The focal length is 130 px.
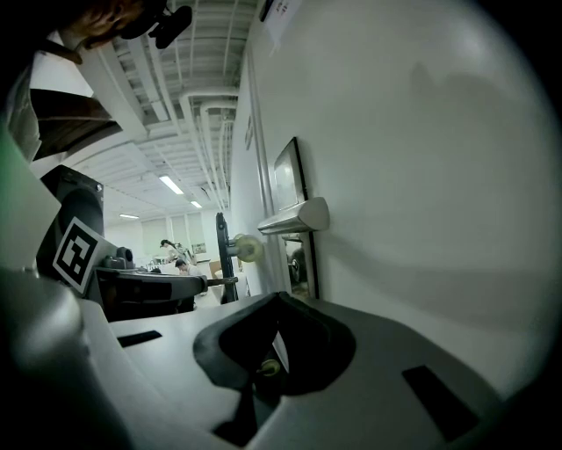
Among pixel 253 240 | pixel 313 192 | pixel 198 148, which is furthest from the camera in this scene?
pixel 198 148

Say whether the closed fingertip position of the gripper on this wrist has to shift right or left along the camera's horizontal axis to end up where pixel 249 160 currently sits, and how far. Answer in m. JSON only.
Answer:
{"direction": "left", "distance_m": 0.136}

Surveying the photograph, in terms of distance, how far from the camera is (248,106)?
0.506 m

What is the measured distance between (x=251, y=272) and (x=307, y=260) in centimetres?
109.1

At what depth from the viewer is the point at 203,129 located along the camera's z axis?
47.00 inches

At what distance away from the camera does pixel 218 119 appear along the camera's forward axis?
1173 millimetres

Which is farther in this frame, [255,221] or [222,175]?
[222,175]

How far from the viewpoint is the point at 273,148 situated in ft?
0.828

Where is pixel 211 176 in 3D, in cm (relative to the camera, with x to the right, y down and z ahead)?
(-143.7, -108.4, 252.5)

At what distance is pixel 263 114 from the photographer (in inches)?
10.65

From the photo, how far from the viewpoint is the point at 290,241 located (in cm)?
21.3

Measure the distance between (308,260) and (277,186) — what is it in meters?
0.138

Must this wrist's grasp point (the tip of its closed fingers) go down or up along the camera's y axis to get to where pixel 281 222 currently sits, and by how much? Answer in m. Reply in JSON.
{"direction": "up", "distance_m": 0.057}

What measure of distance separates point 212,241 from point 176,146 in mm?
2870

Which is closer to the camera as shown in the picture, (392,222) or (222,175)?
(392,222)

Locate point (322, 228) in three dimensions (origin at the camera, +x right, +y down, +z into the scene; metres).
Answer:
(0.027, 0.000, 0.080)

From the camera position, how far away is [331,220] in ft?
0.472

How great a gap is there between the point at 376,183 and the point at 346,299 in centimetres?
12.5

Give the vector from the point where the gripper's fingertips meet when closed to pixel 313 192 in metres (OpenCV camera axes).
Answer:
(0.050, -0.098, 0.059)

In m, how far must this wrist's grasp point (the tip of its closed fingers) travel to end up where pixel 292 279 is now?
0.127

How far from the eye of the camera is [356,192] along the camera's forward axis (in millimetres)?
108

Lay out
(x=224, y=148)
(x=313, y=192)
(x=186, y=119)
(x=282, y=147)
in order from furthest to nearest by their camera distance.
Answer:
(x=224, y=148), (x=186, y=119), (x=282, y=147), (x=313, y=192)

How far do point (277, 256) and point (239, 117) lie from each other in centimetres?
106.5

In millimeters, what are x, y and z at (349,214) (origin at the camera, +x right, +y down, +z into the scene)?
(68, -13, 119)

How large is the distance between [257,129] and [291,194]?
1.031 feet

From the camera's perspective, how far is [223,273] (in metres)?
0.476

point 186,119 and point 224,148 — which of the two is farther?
point 224,148
